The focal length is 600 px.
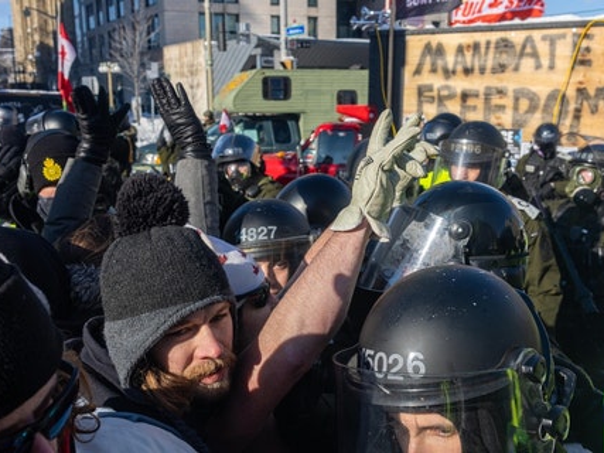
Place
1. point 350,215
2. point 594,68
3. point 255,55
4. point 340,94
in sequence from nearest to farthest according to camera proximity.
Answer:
1. point 350,215
2. point 594,68
3. point 340,94
4. point 255,55

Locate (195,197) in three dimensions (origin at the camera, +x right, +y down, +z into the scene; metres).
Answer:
(-0.55, -0.15, 3.07)

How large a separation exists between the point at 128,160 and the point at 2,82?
164 ft

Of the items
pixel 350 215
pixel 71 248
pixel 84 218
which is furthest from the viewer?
pixel 84 218

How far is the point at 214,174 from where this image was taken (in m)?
3.20

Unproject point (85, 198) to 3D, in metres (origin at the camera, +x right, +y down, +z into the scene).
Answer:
(-1.05, -0.13, 2.90)

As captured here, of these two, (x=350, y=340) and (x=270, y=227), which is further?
(x=270, y=227)

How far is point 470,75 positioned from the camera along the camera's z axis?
11074 mm

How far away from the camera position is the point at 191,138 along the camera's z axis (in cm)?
321

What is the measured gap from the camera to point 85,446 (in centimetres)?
122

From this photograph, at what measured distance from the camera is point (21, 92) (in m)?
17.2

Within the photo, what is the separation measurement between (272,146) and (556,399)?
616 inches

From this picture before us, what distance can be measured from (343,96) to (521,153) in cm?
1178

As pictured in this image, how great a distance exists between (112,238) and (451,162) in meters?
3.14

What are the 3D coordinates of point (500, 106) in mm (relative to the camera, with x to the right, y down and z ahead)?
(3578, -2160, 10811)

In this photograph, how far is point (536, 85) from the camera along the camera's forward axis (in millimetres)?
10314

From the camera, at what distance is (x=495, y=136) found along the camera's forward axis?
16.0 ft

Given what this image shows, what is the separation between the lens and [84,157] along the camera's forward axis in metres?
2.98

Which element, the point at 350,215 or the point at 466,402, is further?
the point at 350,215

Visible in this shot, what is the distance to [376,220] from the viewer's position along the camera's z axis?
6.32ft

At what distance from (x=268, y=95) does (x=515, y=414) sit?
1875 cm

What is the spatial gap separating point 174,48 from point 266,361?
38903 mm

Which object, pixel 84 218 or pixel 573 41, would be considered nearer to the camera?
pixel 84 218
